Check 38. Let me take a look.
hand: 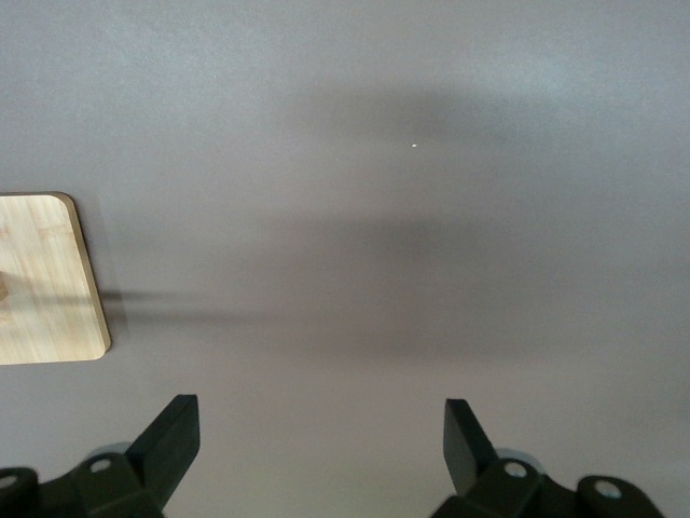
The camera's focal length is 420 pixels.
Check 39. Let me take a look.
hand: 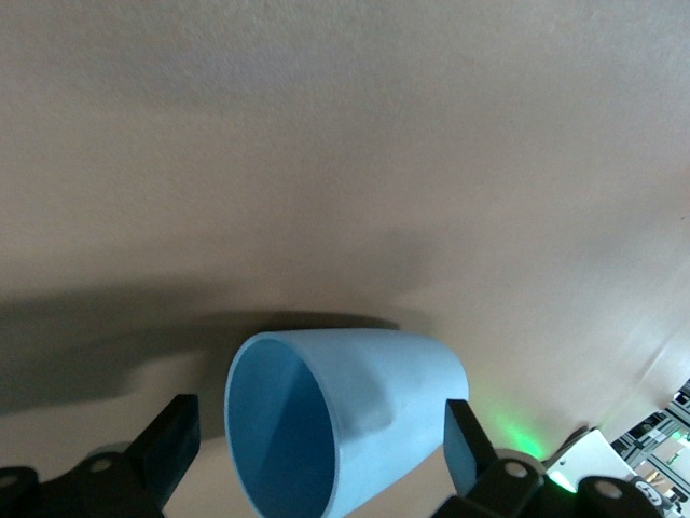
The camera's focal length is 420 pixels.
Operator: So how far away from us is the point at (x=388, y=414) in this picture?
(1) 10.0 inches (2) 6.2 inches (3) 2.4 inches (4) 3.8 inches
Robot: 2
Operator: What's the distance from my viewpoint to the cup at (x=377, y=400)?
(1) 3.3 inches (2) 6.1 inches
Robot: 2
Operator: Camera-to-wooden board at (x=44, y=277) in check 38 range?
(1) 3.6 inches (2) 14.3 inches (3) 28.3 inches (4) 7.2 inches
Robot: 2
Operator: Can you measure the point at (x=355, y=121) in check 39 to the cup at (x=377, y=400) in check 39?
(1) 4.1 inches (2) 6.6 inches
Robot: 1
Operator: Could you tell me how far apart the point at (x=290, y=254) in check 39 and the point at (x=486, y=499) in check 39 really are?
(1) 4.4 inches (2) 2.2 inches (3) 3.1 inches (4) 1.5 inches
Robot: 1
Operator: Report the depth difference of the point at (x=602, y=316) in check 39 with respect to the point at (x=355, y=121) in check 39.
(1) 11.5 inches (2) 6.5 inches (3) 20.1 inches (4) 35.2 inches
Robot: 1
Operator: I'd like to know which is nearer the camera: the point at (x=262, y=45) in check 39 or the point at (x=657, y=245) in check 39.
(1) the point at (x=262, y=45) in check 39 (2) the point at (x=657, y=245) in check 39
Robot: 1
